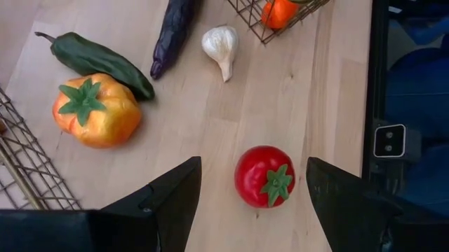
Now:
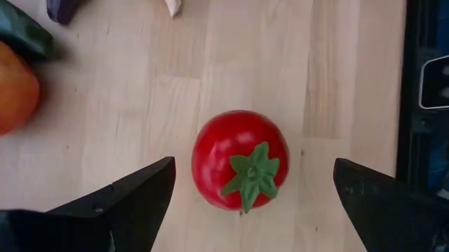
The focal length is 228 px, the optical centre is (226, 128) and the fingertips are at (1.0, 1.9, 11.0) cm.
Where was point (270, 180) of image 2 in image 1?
[285, 188]
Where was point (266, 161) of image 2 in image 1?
[284, 176]
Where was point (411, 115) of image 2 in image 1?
[369, 160]
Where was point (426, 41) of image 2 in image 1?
[378, 114]
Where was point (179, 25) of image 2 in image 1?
[227, 87]
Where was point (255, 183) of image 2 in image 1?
[276, 189]
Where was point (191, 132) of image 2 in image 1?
[229, 156]
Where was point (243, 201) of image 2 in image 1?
[269, 200]
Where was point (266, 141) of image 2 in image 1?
[286, 163]
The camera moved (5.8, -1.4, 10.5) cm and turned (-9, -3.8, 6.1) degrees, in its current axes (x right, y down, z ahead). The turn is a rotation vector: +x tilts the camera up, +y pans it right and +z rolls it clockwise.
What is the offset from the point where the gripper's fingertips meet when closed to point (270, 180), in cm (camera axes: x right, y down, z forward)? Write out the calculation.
Match in image 1: (285, 188)
Lens distortion: small
With the camera's turn undone = (285, 188) rotated by (9, 3.8, -6.1) degrees = (304, 145)
Parallax in y = 145 - 180 = -35 px
Pixels from centre = 145 - 128 = 17 px
Depth = (focal length · move down - pixels from centre · move ahead) / parallax = (228 · (-1.4) - 17 · 10.5) / (-35) = (-319.2 - 178.5) / (-35) = -497.7 / (-35) = 14.2 cm
Right of the camera = (x - centre x) · depth / focal length = (270 - 226) · 14.2 / 228 = 2.7 cm
Down from the camera = (y - centre y) · depth / focal length = (180 - 128) · 14.2 / 228 = 3.2 cm
From the fingertips = (right, down, depth) - fingertips = (2.7, 3.2, 14.2) - (1.0, 1.9, 11.0) = (1.7, 1.3, 3.2) cm
Between the fingers? no
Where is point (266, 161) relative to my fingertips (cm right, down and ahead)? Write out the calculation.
Match in image 1: (284, 176)
Lens distortion: small
With the camera's turn undone = (284, 176) rotated by (9, 3.8, -6.1) degrees = (302, 133)
Parallax in x = 302 - 266 = 36 px
Pixels from centre = 302 - 226 = 76 px
Depth = (focal length · move right - pixels from centre · move ahead) / parallax = (228 · 5.8 - 76 · 10.5) / 36 = (1322.4 - 798) / 36 = 524.4 / 36 = 14.6 cm
Right of the camera = (x - centre x) · depth / focal length = (266 - 226) · 14.6 / 228 = 2.6 cm
Down from the camera = (y - centre y) · depth / focal length = (161 - 128) · 14.6 / 228 = 2.1 cm
From the fingertips = (right, down, depth) - fingertips = (2.6, 2.1, 14.6) - (1.0, 1.9, 11.0) = (1.6, 0.2, 3.6) cm
Between the fingers? no
